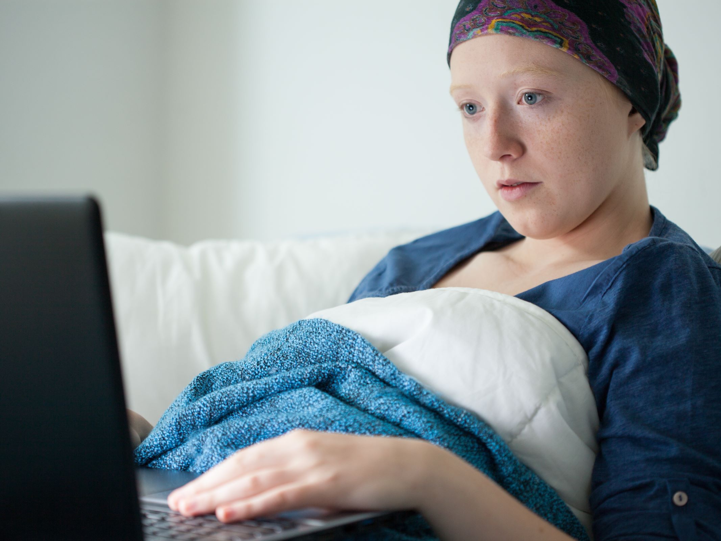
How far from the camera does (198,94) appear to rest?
2582mm

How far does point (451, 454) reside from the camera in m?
0.59

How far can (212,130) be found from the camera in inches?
99.9

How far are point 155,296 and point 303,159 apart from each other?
97cm

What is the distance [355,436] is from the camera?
583 mm

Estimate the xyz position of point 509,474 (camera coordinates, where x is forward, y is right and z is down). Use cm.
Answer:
(67, 15, 20)

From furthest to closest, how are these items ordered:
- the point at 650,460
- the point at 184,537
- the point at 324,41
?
1. the point at 324,41
2. the point at 650,460
3. the point at 184,537

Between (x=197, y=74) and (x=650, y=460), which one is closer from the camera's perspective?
(x=650, y=460)

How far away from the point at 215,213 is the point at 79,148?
1.74 ft

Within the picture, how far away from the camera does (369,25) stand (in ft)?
6.37

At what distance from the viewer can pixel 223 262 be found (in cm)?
148

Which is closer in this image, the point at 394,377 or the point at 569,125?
the point at 394,377

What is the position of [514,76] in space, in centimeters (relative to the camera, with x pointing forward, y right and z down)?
(88, 20, -26)

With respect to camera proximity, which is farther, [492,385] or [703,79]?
[703,79]

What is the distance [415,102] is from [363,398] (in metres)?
1.31

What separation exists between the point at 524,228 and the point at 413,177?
3.03 ft

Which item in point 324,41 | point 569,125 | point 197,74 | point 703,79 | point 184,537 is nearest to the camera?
point 184,537

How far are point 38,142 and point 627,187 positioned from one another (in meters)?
1.96

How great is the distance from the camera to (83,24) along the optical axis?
2.36m

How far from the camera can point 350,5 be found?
199 cm

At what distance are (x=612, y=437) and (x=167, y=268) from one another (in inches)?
39.5

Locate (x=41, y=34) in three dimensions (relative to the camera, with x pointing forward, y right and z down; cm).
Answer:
(225, -107, -79)

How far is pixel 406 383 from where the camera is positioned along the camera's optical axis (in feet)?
2.26
